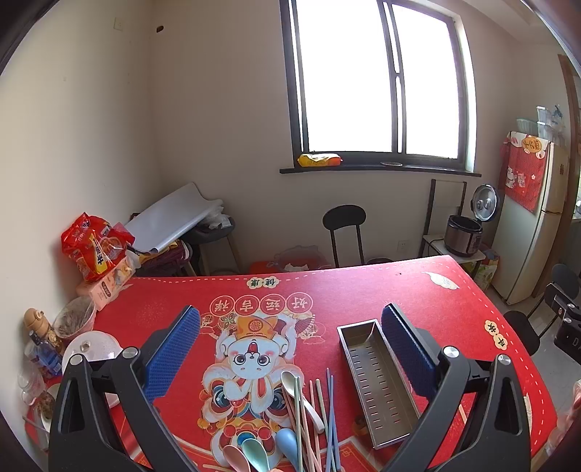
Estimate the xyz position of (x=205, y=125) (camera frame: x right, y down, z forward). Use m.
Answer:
(-0.488, -0.683, 1.120)

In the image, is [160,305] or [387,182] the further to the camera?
[387,182]

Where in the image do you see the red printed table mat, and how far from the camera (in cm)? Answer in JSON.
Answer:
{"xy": [363, 290], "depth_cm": 61.6}

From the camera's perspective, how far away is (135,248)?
0.822m

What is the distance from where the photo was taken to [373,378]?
374 mm

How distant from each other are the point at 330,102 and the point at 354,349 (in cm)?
134.3

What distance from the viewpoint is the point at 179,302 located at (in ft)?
2.027

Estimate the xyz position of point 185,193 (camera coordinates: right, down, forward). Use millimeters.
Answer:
(-609, -286, 1202)

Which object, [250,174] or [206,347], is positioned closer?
[206,347]

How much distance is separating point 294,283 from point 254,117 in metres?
0.971

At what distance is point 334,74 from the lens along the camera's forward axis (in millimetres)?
1093

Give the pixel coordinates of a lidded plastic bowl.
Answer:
[76, 316]

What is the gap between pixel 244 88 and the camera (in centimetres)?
103.8

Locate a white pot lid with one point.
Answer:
(92,349)

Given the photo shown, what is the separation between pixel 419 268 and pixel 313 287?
377mm

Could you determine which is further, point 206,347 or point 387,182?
point 387,182

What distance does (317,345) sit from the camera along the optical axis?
470mm

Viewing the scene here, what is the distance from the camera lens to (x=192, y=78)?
0.969 meters

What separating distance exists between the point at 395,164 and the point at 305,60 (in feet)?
2.869

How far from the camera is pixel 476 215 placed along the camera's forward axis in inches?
46.74

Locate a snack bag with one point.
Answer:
[95, 247]

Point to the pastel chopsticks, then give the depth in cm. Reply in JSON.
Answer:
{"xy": [331, 417], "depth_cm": 30.5}
